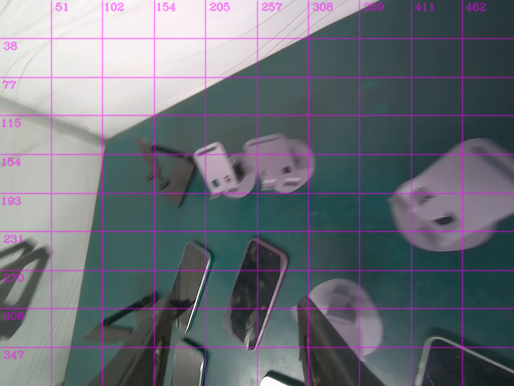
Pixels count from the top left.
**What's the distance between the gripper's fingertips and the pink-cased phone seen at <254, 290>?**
~10.9 in

